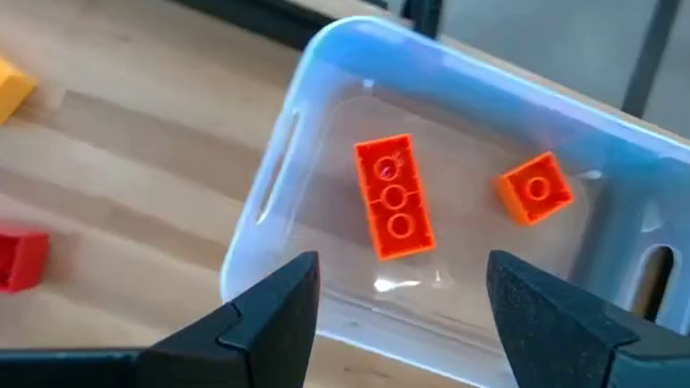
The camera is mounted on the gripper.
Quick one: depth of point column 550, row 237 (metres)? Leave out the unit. 0.244
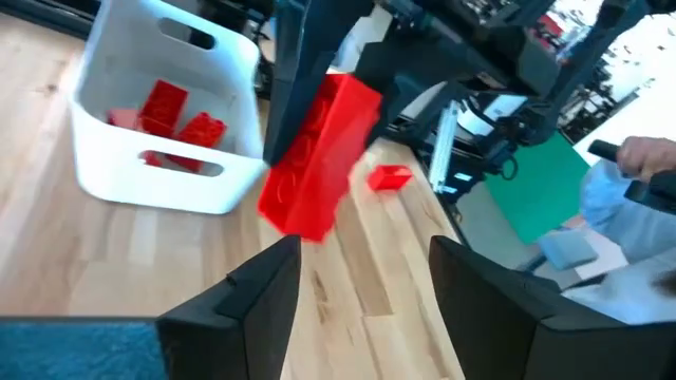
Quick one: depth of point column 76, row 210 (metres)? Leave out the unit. 0.242
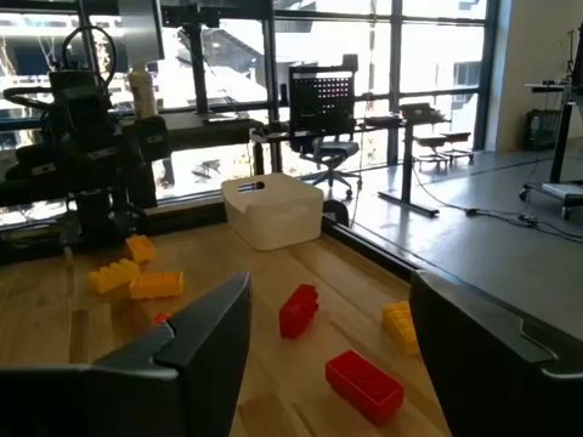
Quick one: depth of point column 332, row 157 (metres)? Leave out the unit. 2.862
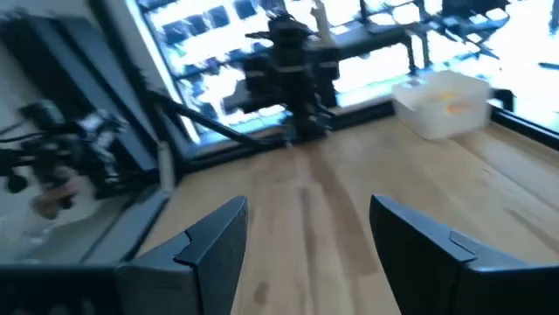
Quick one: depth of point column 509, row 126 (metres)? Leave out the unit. 0.524
